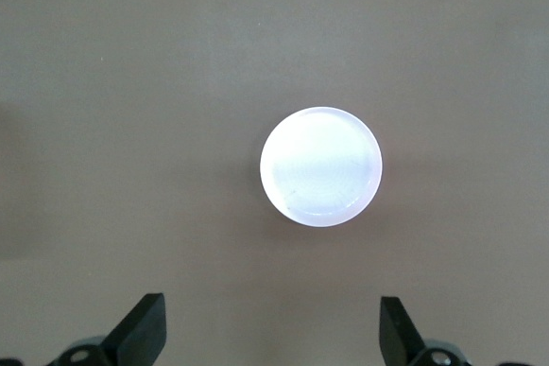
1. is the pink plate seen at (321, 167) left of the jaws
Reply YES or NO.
NO.
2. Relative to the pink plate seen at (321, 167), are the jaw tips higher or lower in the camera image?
Lower.
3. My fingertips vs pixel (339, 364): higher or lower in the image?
Higher.
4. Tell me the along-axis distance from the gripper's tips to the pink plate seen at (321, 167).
Approximately 0.407 metres.
